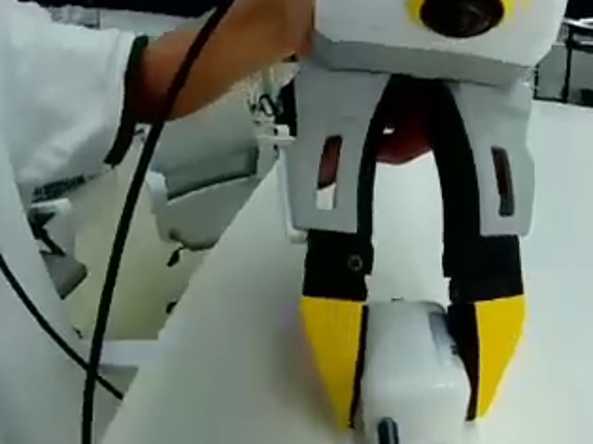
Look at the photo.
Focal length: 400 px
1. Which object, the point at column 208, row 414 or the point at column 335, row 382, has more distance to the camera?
point at column 208, row 414
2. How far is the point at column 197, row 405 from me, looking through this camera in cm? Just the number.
16.2
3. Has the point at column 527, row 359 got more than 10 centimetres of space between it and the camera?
Yep
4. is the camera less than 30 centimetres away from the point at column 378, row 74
Yep
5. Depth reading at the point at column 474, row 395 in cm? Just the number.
13.0
